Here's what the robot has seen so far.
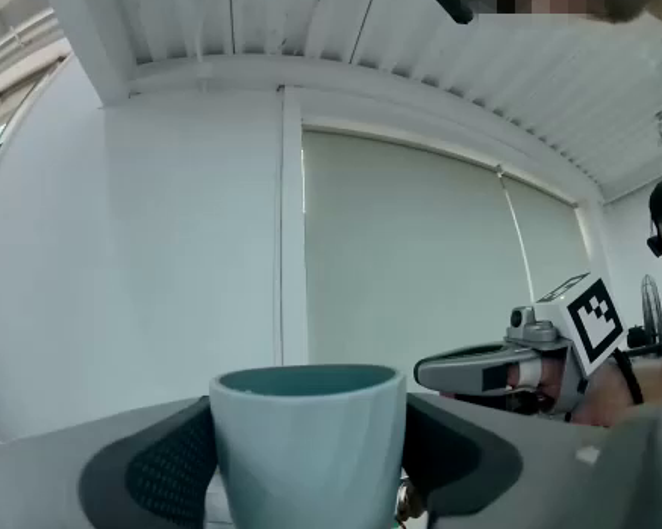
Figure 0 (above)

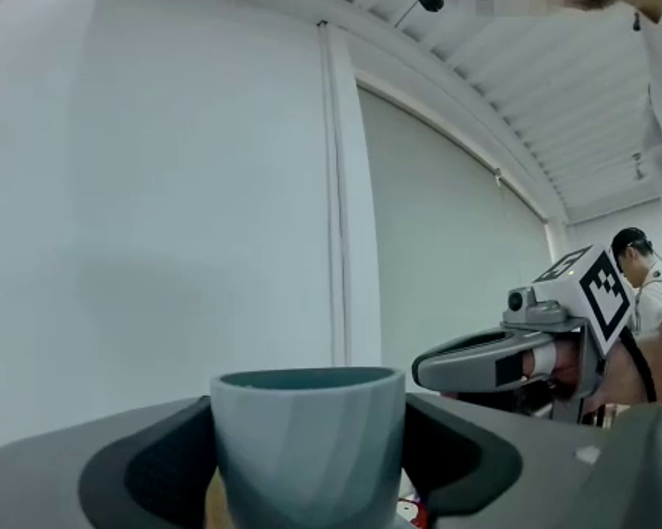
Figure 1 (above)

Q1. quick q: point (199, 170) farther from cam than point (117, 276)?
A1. Yes

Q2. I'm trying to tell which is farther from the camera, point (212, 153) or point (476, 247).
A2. Point (476, 247)

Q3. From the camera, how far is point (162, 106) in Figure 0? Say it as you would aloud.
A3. Thirty-nine inches

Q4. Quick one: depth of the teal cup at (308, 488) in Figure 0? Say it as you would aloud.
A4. Two inches

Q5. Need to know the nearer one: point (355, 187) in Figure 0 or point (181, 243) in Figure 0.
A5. Point (181, 243) in Figure 0

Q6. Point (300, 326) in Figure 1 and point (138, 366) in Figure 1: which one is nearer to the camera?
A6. Point (138, 366) in Figure 1

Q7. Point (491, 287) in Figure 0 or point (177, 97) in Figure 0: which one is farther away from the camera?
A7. Point (491, 287) in Figure 0

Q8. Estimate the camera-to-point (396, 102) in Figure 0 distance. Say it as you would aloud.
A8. Fifty-five inches

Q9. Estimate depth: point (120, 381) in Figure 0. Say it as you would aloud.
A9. Twenty-three inches

